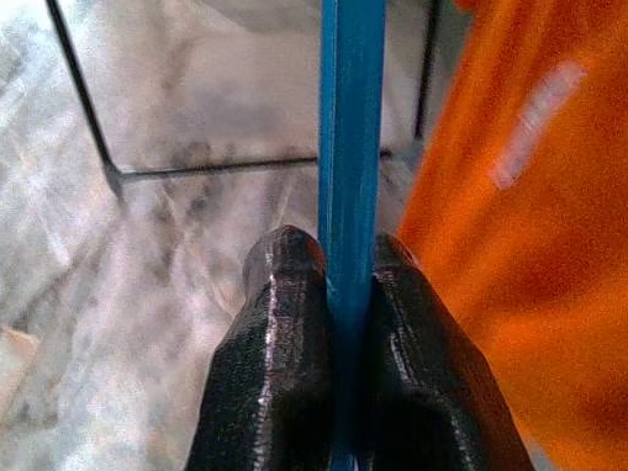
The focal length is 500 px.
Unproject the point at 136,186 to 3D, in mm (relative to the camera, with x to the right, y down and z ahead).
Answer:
(-332, -91, 915)

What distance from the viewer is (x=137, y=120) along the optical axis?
99.0cm

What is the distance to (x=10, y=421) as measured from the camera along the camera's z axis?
71.8 centimetres

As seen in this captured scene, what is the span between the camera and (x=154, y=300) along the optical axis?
80.9 centimetres

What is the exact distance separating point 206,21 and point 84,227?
0.566 m

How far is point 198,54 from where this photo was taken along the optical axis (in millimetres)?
1080

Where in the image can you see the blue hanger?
(352, 133)

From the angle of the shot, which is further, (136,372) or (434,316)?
(136,372)

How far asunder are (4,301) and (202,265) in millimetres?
338

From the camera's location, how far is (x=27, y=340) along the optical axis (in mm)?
775

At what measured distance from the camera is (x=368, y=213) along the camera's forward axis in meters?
0.067

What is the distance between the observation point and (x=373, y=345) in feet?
0.225

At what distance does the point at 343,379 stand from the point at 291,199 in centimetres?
83.7

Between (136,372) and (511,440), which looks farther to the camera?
(136,372)

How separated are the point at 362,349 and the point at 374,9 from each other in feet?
0.149

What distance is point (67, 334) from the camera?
780mm

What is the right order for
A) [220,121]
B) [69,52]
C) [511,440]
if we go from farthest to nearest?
[220,121] → [69,52] → [511,440]

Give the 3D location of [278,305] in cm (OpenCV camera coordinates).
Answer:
(-0.5, 0.9, 6.8)
